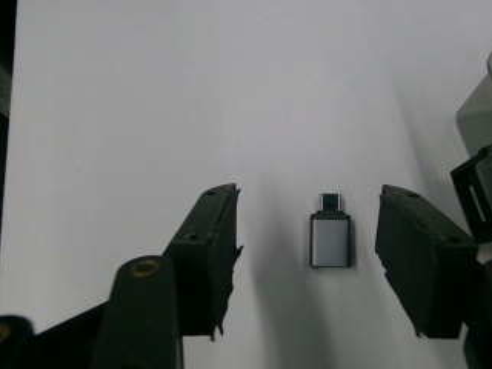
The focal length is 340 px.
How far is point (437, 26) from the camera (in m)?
0.145
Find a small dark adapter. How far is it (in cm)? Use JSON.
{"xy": [331, 249], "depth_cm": 11.4}
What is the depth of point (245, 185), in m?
0.131
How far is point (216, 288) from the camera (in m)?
0.067
